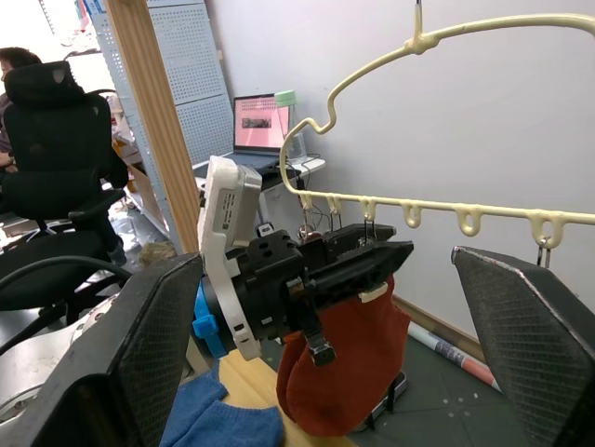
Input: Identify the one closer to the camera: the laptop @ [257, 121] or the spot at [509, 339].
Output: the spot at [509, 339]
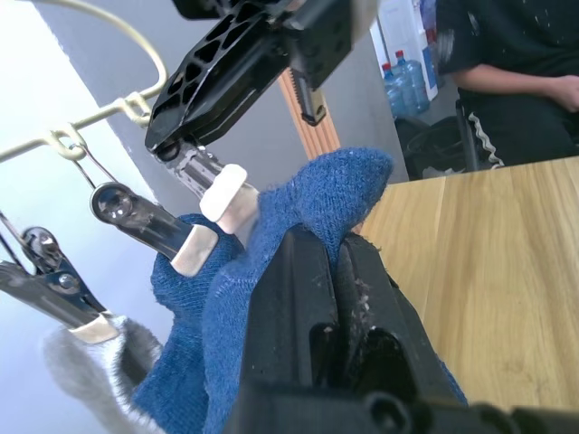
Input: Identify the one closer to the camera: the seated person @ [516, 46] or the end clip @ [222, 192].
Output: the end clip
